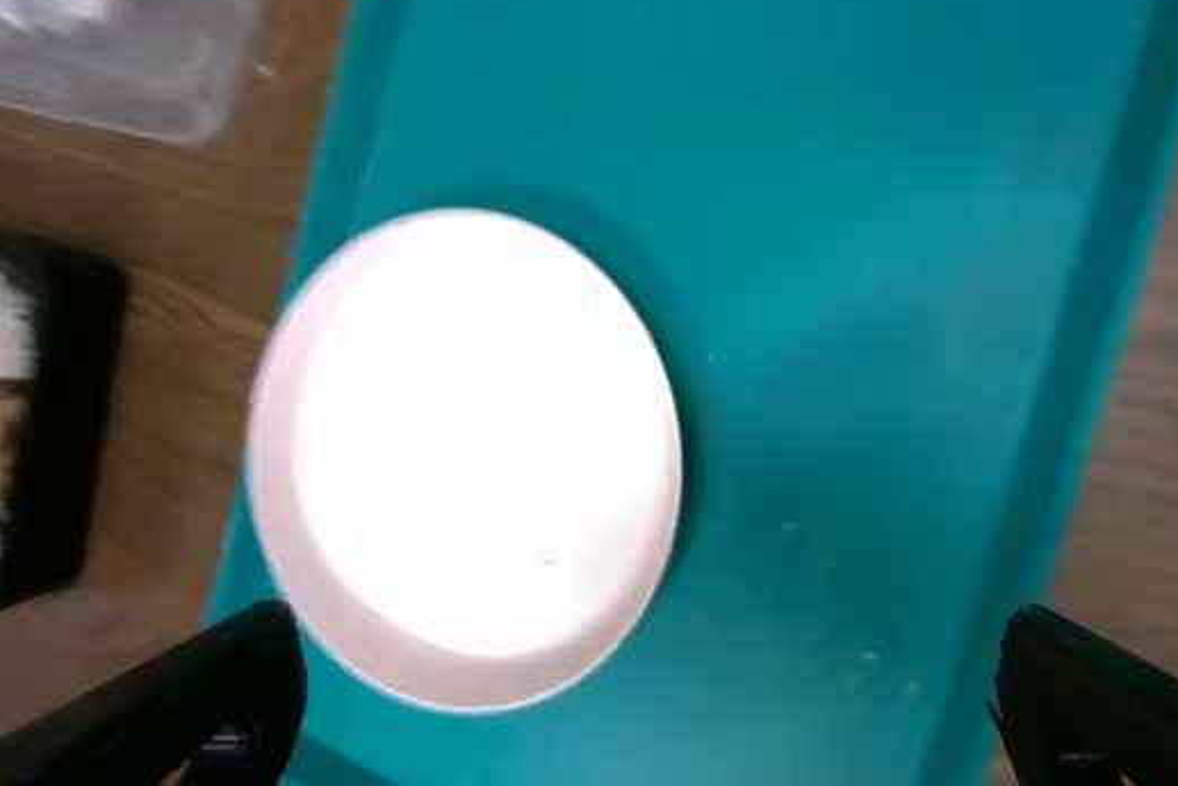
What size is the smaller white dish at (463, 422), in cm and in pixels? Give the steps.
True span ≈ 19.0 cm
Opposite edges: (464, 210), (464, 709)
Apparent span = 709 - 210 = 499 px
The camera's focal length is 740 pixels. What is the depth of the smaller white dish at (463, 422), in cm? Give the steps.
Depth = focal length · true span / apparent span = 740 · 19.0 / 499 = 28.2 cm
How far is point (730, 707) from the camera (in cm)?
26.1
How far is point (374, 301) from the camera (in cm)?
30.5
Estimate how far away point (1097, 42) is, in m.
0.229
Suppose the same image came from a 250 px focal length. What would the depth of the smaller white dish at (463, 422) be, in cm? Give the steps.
Depth = focal length · true span / apparent span = 250 · 19.0 / 499 = 9.5 cm
